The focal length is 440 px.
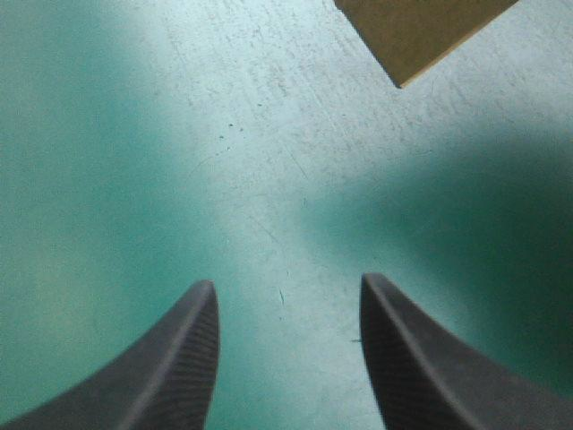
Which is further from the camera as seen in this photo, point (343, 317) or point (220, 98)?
point (220, 98)

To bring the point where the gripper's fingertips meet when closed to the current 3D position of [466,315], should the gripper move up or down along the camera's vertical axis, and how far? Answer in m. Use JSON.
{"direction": "down", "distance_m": 0.039}

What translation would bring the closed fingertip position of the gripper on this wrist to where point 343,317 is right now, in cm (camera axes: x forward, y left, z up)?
(14.2, -3.4, -4.2)

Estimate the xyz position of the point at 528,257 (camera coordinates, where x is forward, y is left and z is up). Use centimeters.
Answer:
(27.1, -14.9, -3.9)

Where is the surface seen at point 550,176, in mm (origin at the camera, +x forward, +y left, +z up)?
(300, -179, 11)

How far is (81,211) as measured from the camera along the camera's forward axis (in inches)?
12.54

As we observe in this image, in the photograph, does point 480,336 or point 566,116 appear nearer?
point 480,336

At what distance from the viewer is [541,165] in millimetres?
305

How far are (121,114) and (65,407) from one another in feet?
1.10

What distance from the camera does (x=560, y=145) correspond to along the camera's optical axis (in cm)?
31.3

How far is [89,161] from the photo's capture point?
0.34 metres

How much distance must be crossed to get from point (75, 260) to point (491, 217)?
0.901ft

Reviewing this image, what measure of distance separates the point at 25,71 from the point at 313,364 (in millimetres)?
364

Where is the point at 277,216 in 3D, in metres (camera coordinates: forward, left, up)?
(0.302, 0.004, -0.016)

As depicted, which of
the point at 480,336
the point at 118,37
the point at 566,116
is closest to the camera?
the point at 480,336

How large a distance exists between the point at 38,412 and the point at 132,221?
0.26m

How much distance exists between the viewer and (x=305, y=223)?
0.30 meters

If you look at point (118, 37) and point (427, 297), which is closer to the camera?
point (427, 297)

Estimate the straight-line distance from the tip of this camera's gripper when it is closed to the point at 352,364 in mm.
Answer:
147

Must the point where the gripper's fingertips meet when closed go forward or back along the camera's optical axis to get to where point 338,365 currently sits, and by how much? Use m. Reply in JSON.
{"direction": "forward", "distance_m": 0.128}

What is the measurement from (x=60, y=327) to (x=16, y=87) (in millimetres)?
239

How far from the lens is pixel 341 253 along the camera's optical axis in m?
0.28

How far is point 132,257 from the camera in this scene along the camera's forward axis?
0.967 ft

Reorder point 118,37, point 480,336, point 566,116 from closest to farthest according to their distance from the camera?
point 480,336, point 566,116, point 118,37

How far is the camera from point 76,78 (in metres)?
0.40

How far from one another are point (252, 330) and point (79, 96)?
0.848 ft

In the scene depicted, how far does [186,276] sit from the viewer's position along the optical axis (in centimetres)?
28.4
